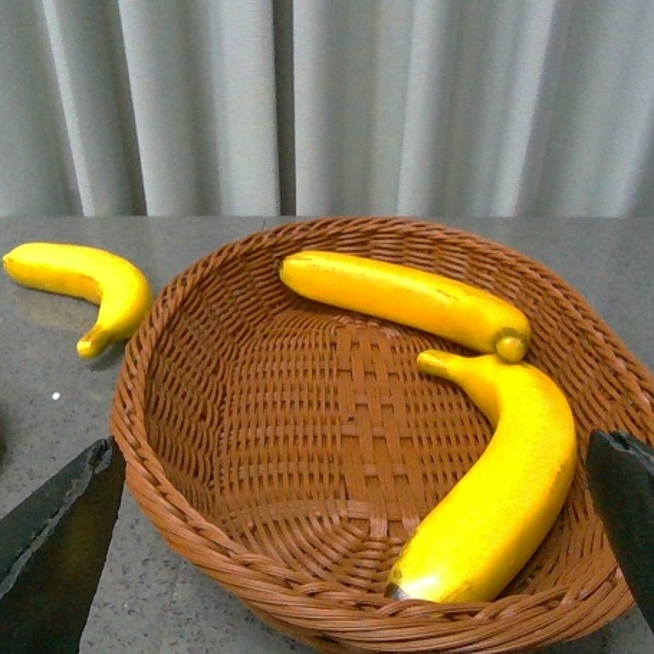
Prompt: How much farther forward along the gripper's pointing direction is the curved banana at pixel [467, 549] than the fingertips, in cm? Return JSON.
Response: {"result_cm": 6.5}

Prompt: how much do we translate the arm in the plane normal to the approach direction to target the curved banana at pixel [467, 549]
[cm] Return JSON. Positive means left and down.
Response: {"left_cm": -5.7, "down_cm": 11.0}

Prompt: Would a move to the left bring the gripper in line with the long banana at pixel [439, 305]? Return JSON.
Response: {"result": false}

